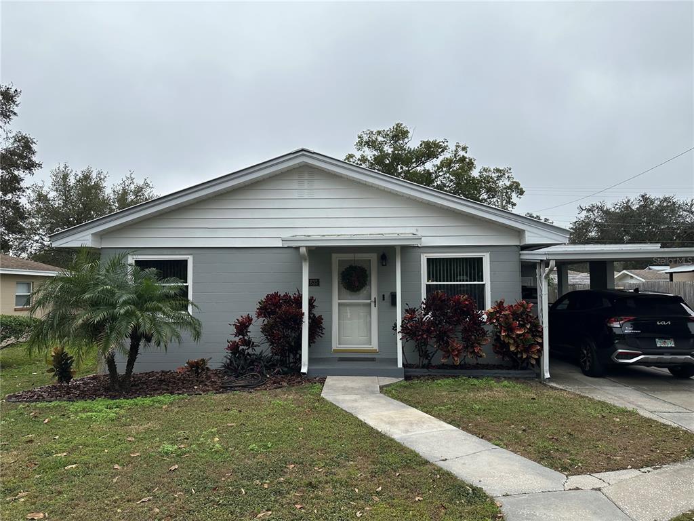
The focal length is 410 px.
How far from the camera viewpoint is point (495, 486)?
3279mm

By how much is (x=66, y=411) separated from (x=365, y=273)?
542cm

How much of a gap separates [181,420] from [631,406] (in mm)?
6096

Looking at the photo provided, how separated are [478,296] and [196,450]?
606 cm

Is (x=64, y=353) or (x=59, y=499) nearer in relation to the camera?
(x=59, y=499)

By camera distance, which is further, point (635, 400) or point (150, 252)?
point (150, 252)

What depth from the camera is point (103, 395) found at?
648cm

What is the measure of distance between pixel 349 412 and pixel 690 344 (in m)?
5.91

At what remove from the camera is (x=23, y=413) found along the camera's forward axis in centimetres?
559

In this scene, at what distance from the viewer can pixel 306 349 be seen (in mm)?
7645

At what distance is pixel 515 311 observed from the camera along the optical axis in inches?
297

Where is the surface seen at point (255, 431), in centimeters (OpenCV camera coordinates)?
(-103, 191, 460)

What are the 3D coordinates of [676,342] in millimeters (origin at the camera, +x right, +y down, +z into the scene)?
(5473, 1367, 6832)

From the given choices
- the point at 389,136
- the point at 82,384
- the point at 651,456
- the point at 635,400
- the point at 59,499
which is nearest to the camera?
the point at 59,499

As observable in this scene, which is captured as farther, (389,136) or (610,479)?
(389,136)

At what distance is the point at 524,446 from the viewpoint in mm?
4219

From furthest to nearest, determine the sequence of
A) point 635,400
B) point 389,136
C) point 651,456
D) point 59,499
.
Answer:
point 389,136
point 635,400
point 651,456
point 59,499

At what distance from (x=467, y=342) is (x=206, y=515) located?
5.65m

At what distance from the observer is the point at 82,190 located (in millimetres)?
26672

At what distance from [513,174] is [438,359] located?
24.8 meters

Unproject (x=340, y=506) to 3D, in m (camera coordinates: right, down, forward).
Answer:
(-0.05, 1.79, 3.01)

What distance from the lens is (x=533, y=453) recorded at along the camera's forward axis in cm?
403

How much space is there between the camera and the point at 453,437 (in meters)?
4.46
